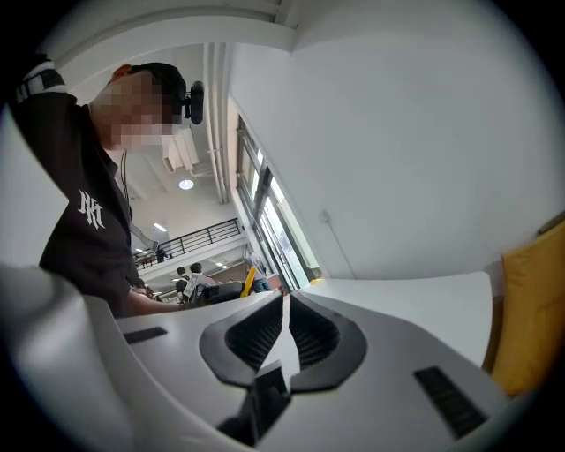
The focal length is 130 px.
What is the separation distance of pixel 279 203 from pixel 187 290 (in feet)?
7.604

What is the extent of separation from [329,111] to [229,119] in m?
3.267

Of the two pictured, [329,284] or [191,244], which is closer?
[329,284]

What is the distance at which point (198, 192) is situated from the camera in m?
5.725

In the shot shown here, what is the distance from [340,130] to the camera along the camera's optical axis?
2.202 feet

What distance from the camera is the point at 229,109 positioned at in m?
2.443

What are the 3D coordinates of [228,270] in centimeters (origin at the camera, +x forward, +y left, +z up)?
(656.1, 302.0, -242.6)

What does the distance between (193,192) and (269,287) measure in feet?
18.485

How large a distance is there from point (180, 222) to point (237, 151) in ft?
13.833

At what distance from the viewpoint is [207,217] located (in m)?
5.700

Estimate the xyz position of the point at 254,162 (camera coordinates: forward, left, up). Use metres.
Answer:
(2.778, 0.679, 1.385)

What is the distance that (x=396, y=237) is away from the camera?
595mm

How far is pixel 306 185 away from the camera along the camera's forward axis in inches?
45.10

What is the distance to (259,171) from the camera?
2.572m

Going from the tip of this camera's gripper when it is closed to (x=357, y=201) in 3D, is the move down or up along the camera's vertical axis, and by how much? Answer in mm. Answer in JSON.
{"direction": "up", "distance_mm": 198}

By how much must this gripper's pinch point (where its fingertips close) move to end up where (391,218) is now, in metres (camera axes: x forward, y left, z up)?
(0.491, -0.571, 0.087)

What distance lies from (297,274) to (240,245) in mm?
3874

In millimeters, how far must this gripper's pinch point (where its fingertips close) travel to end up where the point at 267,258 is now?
4728

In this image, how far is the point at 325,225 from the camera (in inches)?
43.54

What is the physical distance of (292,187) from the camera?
4.418 ft

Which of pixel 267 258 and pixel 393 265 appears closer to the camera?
pixel 393 265

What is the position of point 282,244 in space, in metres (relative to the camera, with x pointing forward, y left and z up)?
(2.955, 0.049, -0.430)

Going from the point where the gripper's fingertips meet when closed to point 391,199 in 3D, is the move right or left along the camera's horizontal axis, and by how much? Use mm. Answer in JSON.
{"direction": "right", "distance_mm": 550}

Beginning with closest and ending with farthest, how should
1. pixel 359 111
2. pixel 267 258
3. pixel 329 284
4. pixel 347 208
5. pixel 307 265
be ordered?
pixel 359 111
pixel 347 208
pixel 329 284
pixel 307 265
pixel 267 258

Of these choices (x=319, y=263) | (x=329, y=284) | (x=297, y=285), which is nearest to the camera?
(x=329, y=284)

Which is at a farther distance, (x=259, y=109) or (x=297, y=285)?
(x=297, y=285)

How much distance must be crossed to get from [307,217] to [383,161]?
0.831 meters
